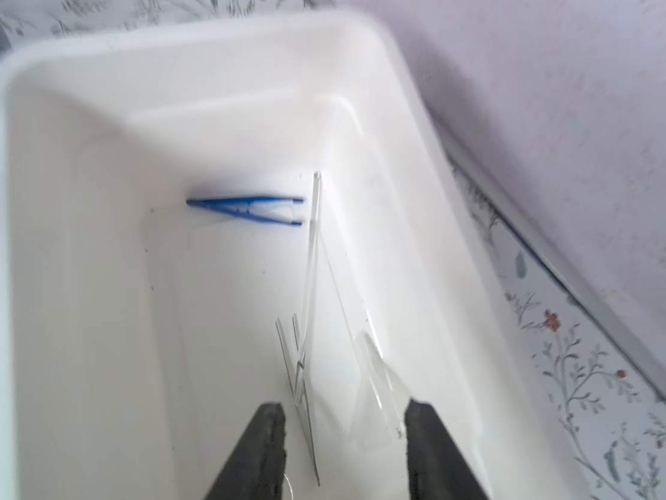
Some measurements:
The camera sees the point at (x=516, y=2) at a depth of 32.8 cm.
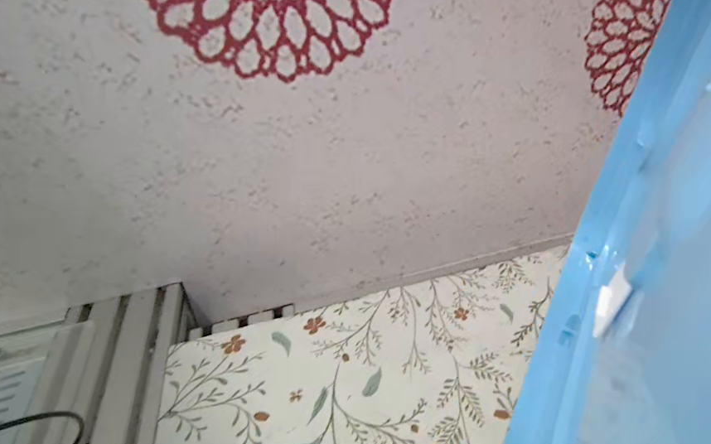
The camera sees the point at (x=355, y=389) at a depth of 42.5 cm.
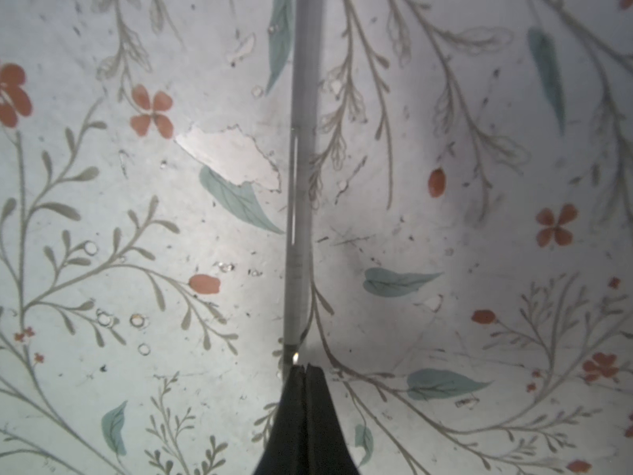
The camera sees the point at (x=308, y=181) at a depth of 8.5 cm.
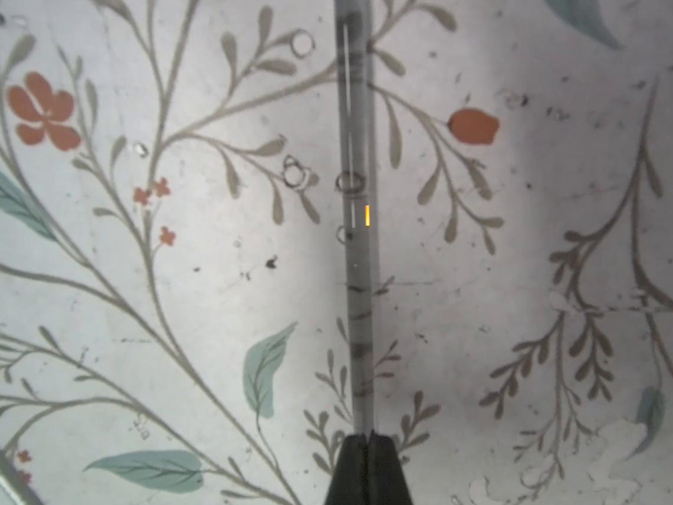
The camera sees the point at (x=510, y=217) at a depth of 9.1 cm.
